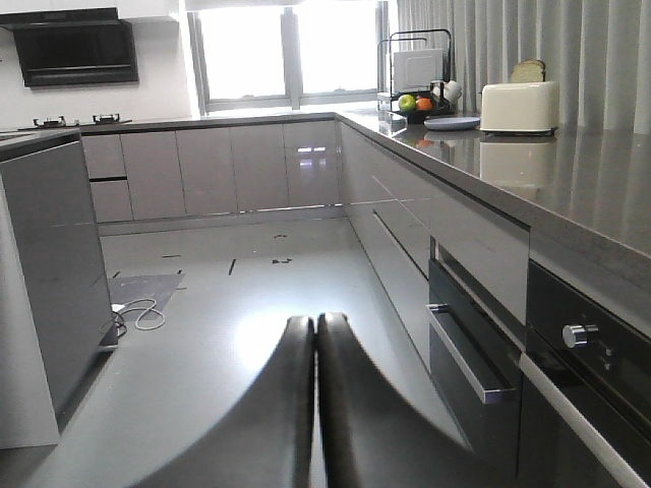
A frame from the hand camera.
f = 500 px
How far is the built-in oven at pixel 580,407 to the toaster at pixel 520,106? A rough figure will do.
1.1 m
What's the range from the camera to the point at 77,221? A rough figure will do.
1.9 m
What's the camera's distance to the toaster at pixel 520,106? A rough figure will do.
1.5 m
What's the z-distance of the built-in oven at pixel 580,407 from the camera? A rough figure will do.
0.7 m
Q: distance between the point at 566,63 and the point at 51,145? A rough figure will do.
1.8 m
